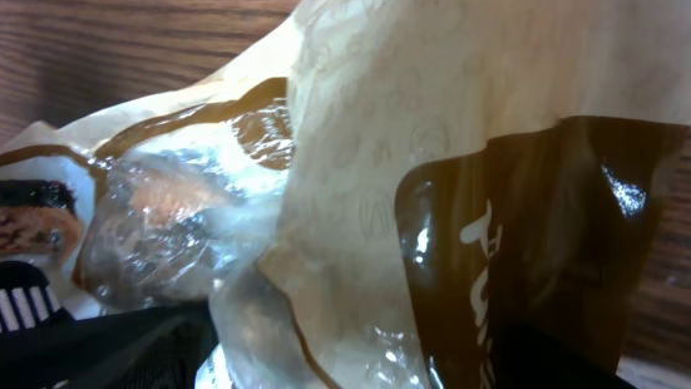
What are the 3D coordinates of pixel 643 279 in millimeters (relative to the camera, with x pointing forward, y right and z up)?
(80, 60, -17)

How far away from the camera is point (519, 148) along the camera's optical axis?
7.6cm

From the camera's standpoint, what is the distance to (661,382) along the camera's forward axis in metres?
0.086

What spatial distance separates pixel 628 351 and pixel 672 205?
0.035 meters

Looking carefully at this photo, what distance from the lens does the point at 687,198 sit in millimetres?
72

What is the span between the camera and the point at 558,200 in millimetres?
80

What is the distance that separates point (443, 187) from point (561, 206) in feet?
0.097

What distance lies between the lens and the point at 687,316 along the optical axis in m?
0.079

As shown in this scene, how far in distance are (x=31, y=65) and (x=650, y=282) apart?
0.712ft

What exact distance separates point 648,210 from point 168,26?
0.425ft

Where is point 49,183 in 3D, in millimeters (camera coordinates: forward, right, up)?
(114, -82, 3)

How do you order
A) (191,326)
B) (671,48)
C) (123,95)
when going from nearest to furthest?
(671,48)
(191,326)
(123,95)

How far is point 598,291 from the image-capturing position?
8.4 cm

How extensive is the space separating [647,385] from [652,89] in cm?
6.5

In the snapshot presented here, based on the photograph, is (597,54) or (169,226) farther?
(169,226)

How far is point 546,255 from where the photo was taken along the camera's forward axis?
8.4 cm

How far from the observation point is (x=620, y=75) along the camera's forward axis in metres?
0.070

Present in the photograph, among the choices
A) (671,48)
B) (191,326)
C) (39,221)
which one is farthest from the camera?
(39,221)

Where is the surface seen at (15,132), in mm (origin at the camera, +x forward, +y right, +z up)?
(192, -154, 29)

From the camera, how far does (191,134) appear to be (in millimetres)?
102

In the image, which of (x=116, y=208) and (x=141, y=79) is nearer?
(x=116, y=208)

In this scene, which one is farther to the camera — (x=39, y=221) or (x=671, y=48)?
(x=39, y=221)
